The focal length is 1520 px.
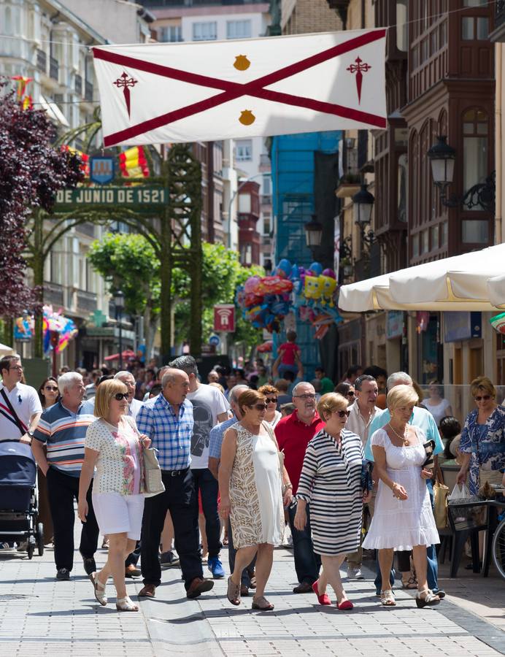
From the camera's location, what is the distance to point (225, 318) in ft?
228

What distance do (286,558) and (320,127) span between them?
458cm

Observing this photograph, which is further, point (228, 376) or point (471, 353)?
point (228, 376)

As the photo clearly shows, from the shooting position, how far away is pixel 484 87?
2464 centimetres

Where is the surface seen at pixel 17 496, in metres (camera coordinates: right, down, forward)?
(-2.23, 1.60, 14.45)

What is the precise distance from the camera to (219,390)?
14.4 metres

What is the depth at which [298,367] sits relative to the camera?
30.4 meters

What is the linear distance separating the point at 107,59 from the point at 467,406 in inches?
230

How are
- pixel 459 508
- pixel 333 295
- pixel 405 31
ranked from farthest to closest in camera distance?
pixel 333 295 → pixel 405 31 → pixel 459 508

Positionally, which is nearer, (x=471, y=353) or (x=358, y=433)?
(x=358, y=433)

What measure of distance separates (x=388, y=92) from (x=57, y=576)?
20.0 metres

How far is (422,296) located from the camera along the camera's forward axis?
44.9 feet

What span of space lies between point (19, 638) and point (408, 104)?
19378 mm

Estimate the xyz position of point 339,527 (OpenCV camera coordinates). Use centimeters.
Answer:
(65, 148, 1128)

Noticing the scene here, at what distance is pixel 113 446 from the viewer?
11273 millimetres

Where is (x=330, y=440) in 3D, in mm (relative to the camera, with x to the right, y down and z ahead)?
(585, 836, 11320)

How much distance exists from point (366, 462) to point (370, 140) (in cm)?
2531

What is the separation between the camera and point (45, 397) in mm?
17016

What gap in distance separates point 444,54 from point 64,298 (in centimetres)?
5350

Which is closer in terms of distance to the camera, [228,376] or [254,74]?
[254,74]

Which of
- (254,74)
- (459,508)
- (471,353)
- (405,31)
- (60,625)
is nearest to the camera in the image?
(60,625)

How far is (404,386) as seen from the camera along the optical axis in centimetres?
1153

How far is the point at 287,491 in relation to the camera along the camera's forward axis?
39.8ft
